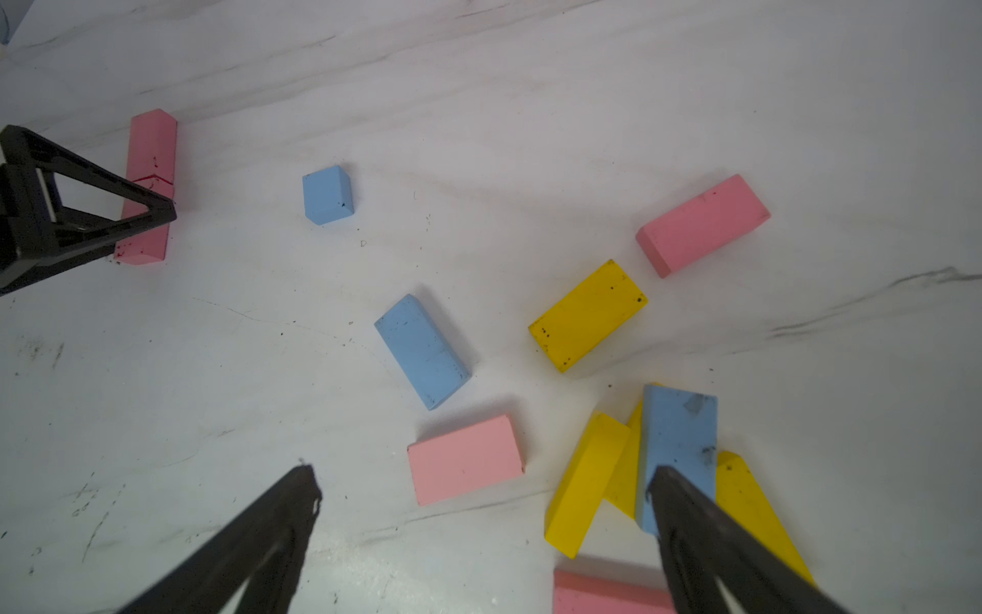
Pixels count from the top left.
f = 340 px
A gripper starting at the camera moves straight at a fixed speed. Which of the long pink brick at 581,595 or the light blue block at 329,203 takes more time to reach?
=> The light blue block
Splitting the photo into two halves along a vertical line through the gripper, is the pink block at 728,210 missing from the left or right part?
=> Left
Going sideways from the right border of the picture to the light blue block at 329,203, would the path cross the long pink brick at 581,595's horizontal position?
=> Yes
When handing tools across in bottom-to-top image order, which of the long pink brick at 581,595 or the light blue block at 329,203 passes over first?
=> The long pink brick
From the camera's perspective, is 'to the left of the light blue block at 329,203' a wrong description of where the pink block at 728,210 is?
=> Yes
